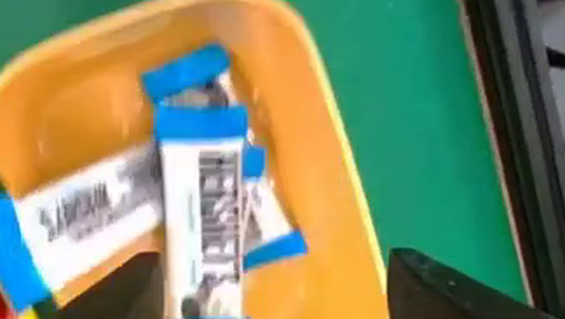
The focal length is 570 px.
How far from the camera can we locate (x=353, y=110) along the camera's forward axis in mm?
254

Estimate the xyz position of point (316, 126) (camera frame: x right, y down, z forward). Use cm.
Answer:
(1.1, -1.1, 19.4)

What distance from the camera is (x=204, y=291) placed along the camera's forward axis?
0.203m

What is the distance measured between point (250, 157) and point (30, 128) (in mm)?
81

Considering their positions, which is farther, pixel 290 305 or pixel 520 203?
pixel 520 203

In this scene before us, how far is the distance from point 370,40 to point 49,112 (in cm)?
13.7

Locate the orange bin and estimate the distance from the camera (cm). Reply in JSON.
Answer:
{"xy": [340, 278], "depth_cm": 22.2}

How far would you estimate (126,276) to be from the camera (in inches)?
3.52

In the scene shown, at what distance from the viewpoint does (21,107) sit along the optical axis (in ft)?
0.586

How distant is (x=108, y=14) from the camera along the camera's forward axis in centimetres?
21.1

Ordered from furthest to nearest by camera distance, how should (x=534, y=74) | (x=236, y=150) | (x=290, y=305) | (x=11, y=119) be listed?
(x=534, y=74) → (x=290, y=305) → (x=236, y=150) → (x=11, y=119)

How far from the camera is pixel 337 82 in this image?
249mm

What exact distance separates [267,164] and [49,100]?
87 millimetres

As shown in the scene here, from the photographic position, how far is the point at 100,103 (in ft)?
0.697

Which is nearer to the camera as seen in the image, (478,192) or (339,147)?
(339,147)

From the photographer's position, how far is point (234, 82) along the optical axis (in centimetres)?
21.9

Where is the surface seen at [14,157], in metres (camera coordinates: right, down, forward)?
(-0.088, -0.001, 0.179)

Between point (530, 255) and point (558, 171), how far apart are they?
4.4 centimetres
